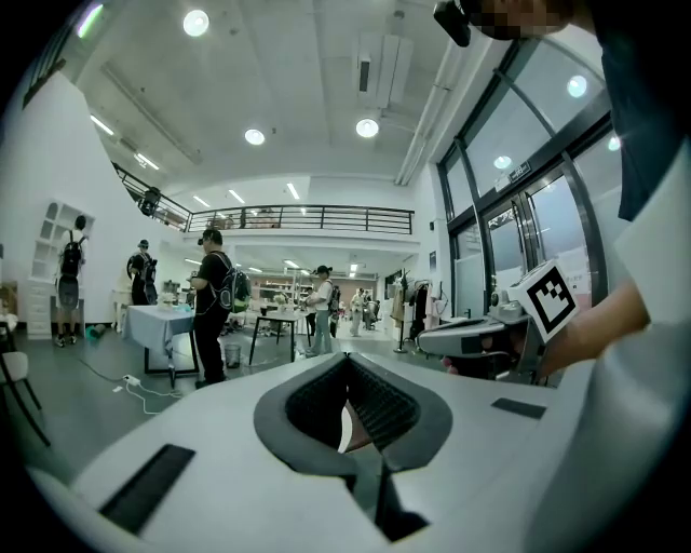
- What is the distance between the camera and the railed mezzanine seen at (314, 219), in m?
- Around 5.021 m
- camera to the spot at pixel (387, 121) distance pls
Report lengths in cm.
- Around 345.1 cm
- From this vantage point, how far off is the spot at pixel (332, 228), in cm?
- Around 492.9 cm
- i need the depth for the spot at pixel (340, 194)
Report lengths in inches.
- Around 202.4 in
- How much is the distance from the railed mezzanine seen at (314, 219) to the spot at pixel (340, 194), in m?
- Around 1.225 m
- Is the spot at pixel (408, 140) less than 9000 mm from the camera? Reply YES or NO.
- YES
